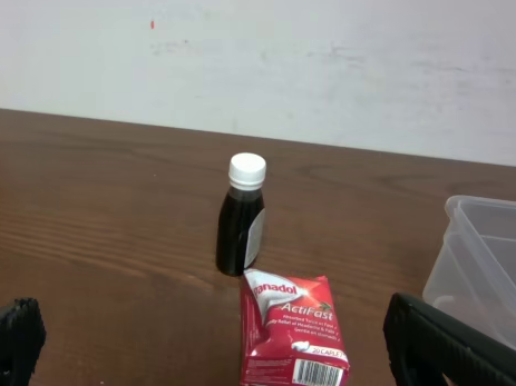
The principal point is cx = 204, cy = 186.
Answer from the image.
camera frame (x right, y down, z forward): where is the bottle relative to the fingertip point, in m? (0.031, -0.004, 0.216)
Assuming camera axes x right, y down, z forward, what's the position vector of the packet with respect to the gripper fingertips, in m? (0.059, 0.072, 0.142)
